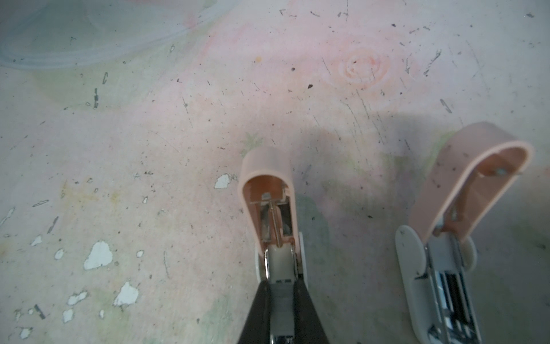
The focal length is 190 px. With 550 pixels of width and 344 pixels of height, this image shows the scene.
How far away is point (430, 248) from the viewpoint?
4.10 inches

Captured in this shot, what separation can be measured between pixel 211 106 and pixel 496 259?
220mm

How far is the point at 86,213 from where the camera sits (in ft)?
0.48

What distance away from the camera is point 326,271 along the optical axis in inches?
4.87

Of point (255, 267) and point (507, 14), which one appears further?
point (507, 14)

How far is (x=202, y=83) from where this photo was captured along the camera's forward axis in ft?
0.55

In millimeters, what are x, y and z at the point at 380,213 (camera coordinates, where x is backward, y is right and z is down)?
(-130, 67, 21)

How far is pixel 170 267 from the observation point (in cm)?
13.2

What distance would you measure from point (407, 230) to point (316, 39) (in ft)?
0.52

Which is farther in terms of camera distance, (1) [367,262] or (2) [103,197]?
(2) [103,197]

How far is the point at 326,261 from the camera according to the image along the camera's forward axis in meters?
0.12

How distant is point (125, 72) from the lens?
0.18 m

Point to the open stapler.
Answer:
(280, 261)

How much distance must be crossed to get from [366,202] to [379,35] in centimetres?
13.7

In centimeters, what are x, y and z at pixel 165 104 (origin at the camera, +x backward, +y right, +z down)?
(-16.7, -9.8, -6.1)

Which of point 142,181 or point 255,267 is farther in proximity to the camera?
point 142,181

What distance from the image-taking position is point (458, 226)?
0.331 feet

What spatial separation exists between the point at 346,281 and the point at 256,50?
0.19 m
